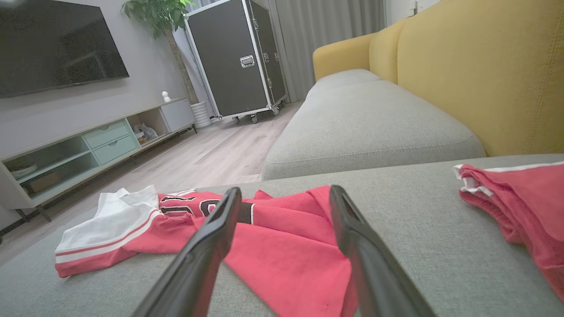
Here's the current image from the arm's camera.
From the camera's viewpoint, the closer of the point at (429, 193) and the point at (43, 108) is the point at (429, 193).
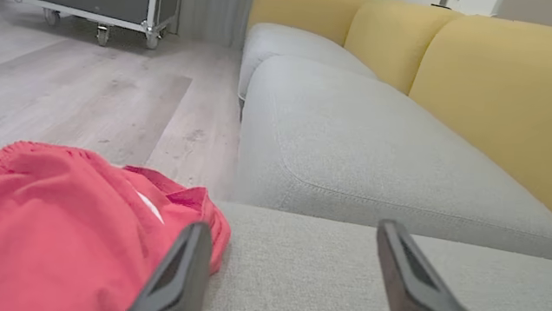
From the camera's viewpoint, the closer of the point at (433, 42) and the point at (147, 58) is the point at (433, 42).
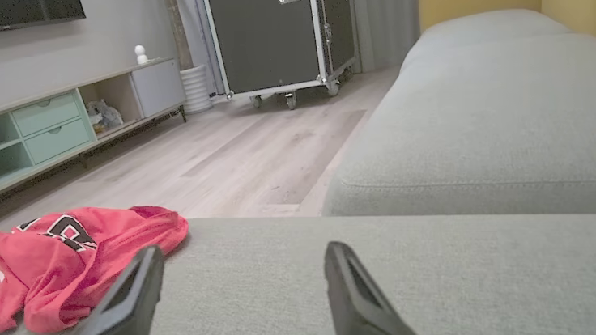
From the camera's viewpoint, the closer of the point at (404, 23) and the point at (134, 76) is the point at (134, 76).
